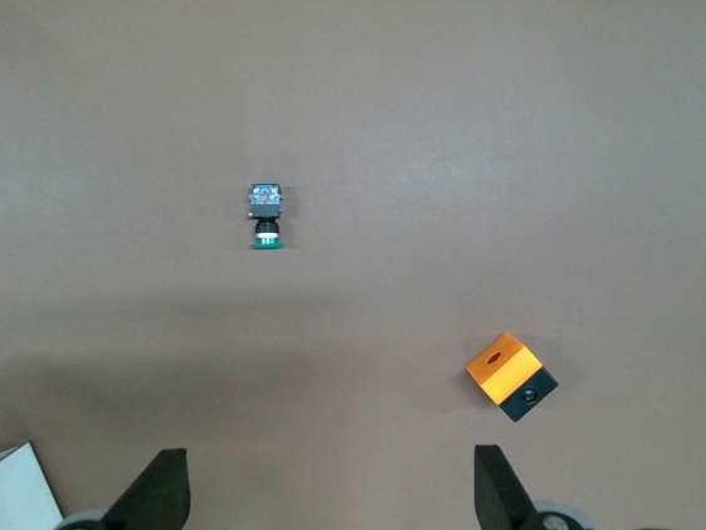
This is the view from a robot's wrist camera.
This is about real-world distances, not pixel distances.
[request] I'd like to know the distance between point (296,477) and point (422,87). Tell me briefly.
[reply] Straight line: 54.0cm.
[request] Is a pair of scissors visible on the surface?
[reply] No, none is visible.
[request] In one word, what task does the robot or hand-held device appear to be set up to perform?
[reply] Grasping
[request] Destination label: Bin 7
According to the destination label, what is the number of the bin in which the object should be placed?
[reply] The object should be placed in bin 7.
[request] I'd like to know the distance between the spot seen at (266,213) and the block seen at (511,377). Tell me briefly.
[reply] I get 35.3cm.
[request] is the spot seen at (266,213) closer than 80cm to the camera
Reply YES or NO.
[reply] YES
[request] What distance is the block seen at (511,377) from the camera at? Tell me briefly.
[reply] 56.8cm from the camera.
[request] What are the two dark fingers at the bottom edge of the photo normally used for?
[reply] They are normally used for grasping and holding objects.
